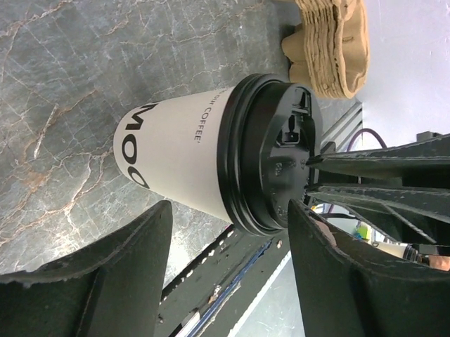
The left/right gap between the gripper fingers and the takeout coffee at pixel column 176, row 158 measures 28 mm left.
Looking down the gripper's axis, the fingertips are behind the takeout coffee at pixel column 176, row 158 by 28 mm.
